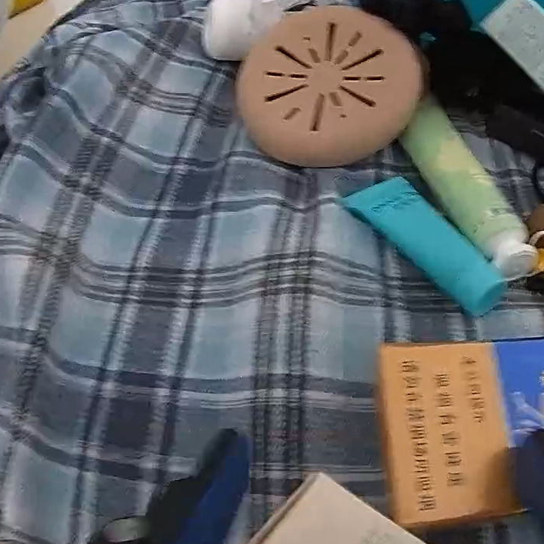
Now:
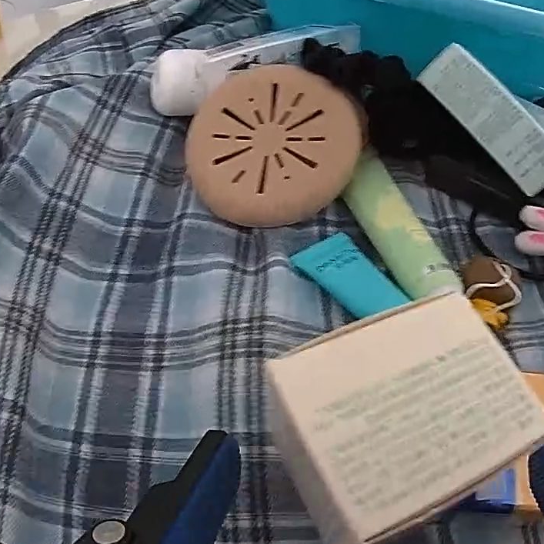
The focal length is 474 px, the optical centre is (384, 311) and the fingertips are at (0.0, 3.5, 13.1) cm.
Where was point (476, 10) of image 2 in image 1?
out of view
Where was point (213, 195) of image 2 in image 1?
[264, 132]
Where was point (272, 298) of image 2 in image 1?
[322, 235]
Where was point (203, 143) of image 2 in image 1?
[255, 81]
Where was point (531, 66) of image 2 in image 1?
out of view
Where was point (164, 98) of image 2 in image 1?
[216, 42]
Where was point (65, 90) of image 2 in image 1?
[113, 32]
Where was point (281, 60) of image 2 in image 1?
[338, 2]
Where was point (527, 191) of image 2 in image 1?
out of view
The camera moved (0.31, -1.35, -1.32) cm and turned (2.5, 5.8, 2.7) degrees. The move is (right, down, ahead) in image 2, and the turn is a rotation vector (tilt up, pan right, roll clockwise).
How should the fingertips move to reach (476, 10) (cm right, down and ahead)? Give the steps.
Same point in image 1: out of view, so can't triangulate
Depth ≈ 19.2 cm
Right of the camera ≈ 4.4 cm
Down from the camera ≈ -14.5 cm
From the fingertips = (right, down, depth) - fingertips = (4.4, -14.5, 19.2) - (0.0, 3.5, 13.1) = (4.4, -18.0, 6.1) cm
Between the fingers? no
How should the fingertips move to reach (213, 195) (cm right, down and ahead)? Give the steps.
Same point in image 1: (264, 132)
Lens distortion: too large to triangulate
Depth ≈ 19.9 cm
Right of the camera ≈ -7.7 cm
Down from the camera ≈ -5.2 cm
From the fingertips = (right, down, depth) - fingertips = (-7.7, -5.2, 19.9) - (0.0, 3.5, 13.1) = (-7.7, -8.7, 6.8) cm
Between the fingers? no
